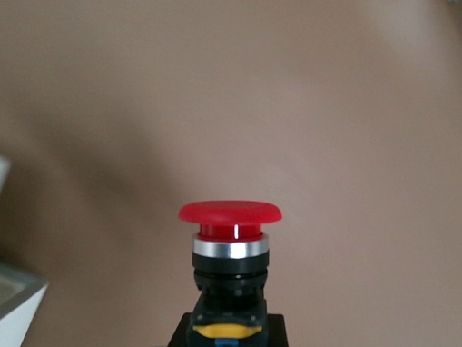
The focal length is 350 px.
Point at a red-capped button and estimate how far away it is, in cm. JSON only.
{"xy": [224, 220], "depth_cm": 13.2}
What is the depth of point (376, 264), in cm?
44.2
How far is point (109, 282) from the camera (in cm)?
40.7
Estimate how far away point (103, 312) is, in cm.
41.1
